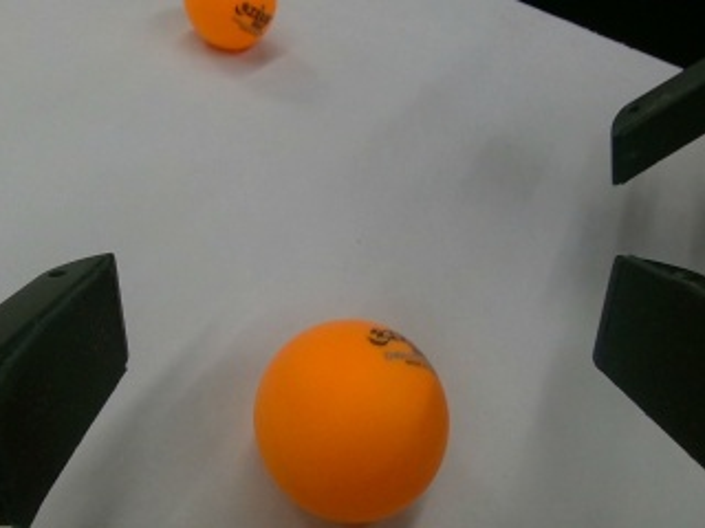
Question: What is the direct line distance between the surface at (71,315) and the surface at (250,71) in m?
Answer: Around 0.165 m.

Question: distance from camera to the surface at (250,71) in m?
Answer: Around 0.207 m.

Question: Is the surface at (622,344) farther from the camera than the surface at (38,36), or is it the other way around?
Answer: The surface at (38,36).

